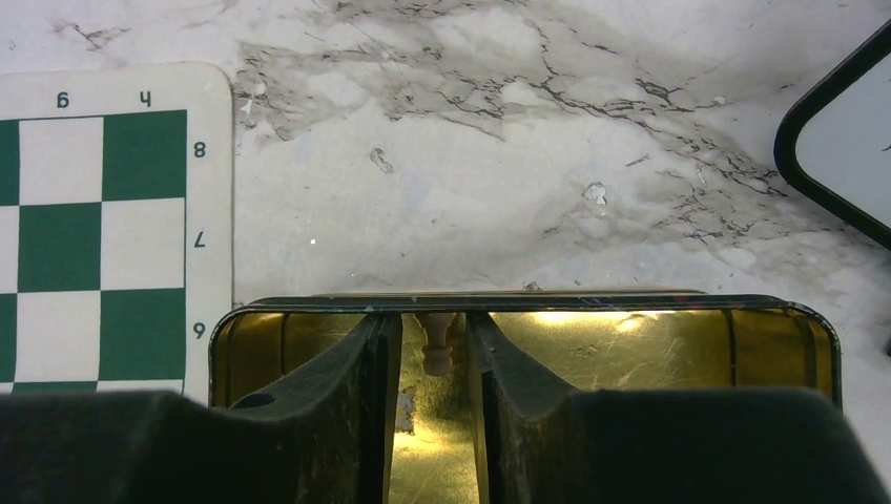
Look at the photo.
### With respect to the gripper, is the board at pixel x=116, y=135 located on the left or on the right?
Left.

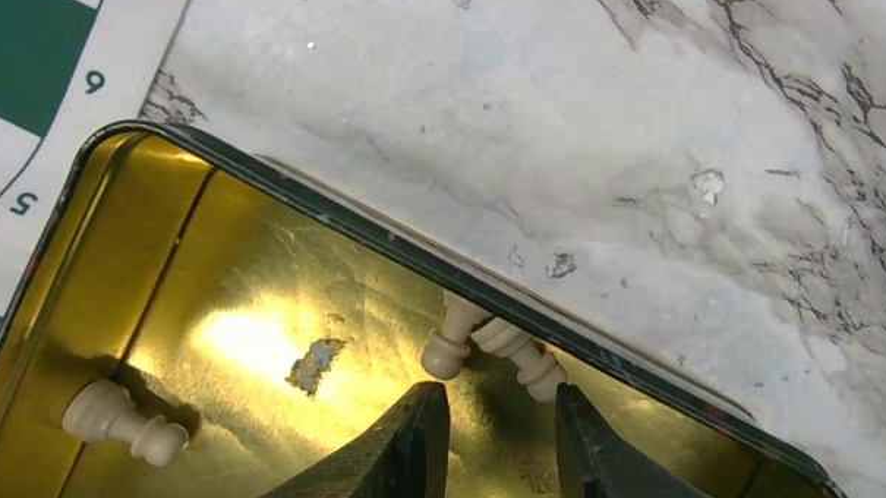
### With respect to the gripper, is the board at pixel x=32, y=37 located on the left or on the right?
Left.

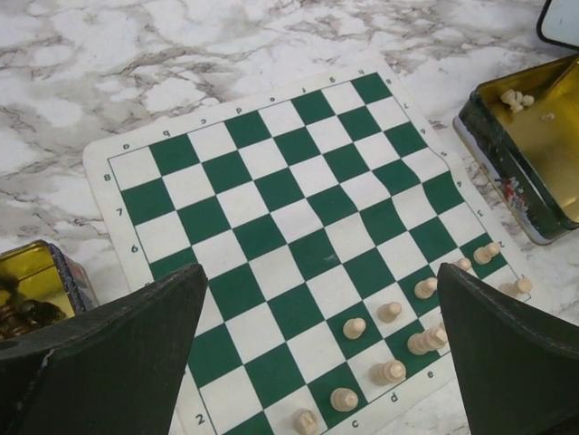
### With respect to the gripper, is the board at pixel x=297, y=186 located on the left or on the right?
Left.

